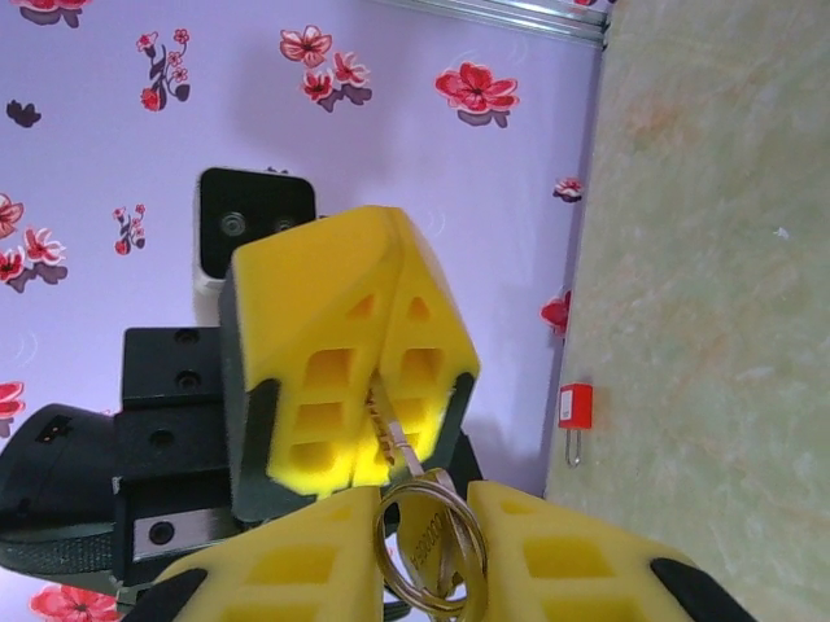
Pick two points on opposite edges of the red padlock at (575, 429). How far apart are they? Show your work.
True size ~ 9.2 cm
Edges: (575, 384), (575, 467)
Size in pixels = 467 - 384 = 83 px
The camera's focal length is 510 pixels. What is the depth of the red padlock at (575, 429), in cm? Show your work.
Depth = focal length * true size / size in pixels = 510 * 9.2 / 83 = 56.5 cm
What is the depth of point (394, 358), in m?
0.10
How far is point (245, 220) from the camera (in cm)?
17.8
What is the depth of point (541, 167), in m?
0.71
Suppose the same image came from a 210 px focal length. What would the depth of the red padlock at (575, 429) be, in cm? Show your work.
Depth = focal length * true size / size in pixels = 210 * 9.2 / 83 = 23.3 cm
